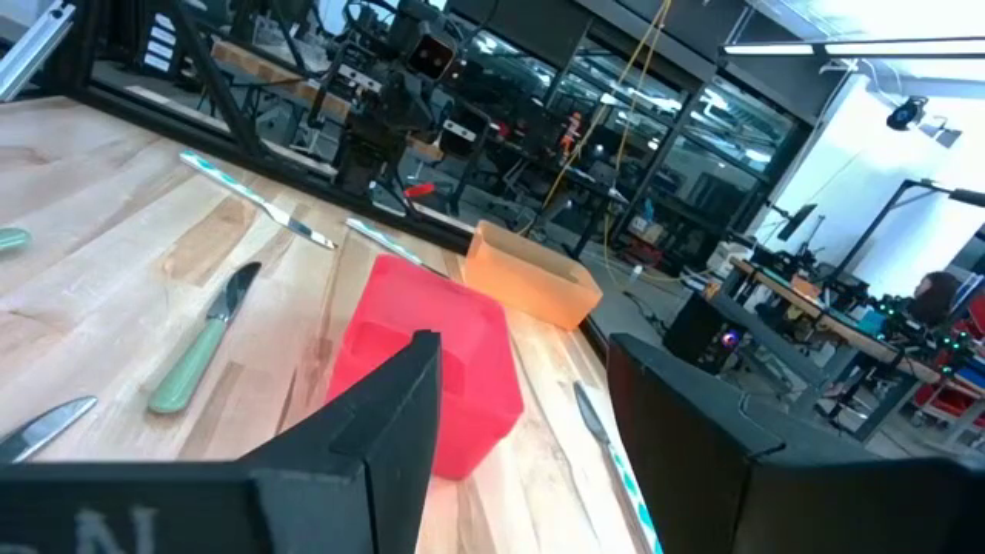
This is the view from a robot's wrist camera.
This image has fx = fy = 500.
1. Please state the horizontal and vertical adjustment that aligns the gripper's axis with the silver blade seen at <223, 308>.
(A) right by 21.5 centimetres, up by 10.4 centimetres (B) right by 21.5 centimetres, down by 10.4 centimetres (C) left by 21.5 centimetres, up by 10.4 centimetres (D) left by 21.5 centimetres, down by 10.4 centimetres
D
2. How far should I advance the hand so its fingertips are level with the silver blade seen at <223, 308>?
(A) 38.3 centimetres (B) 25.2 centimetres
B
